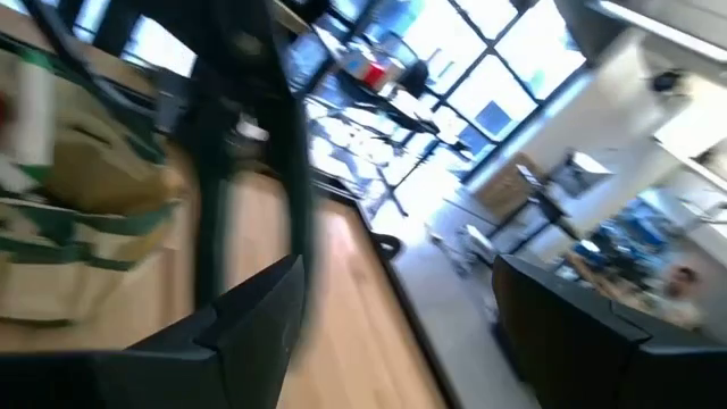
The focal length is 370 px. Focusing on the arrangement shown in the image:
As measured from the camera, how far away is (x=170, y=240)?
44.1cm

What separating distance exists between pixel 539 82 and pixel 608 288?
111.63 inches

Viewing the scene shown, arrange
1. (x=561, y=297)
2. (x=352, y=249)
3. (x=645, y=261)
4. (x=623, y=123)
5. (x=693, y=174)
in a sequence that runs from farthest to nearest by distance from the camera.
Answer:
(x=623, y=123)
(x=693, y=174)
(x=645, y=261)
(x=352, y=249)
(x=561, y=297)

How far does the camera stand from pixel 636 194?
4443 mm

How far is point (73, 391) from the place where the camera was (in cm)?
3.5

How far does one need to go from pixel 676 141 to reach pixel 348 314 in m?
5.215

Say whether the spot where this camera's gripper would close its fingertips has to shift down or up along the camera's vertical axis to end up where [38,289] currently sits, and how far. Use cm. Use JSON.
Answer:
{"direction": "down", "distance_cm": 4.1}

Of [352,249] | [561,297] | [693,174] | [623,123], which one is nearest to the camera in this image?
[561,297]

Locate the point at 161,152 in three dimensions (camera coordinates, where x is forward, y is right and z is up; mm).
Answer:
(319, -183, 45)

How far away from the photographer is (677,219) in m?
4.005

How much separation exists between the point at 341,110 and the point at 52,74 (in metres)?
3.862

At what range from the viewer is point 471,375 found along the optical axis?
7.808ft

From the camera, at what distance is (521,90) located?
482.6 centimetres

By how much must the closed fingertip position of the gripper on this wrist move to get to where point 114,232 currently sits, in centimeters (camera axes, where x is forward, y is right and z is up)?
(14.4, -19.0, -0.1)

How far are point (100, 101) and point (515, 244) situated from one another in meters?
4.260

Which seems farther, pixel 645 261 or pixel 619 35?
pixel 619 35

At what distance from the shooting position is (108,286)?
280mm

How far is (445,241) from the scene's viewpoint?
3740 millimetres

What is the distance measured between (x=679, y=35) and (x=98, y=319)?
498.0 cm

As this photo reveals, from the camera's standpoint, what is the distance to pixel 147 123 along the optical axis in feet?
1.781

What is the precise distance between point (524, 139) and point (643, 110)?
55.19 inches

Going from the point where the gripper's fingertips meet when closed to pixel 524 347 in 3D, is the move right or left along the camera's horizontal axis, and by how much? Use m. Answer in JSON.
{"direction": "right", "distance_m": 0.027}

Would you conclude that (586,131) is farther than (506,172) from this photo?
No

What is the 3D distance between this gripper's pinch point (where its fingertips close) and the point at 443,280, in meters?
3.126

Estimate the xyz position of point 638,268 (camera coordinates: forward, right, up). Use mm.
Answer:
(3621, 2658, -638)

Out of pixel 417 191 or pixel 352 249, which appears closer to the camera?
pixel 352 249

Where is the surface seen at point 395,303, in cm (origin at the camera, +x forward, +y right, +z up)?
(67.0, 4.5, -18.1)
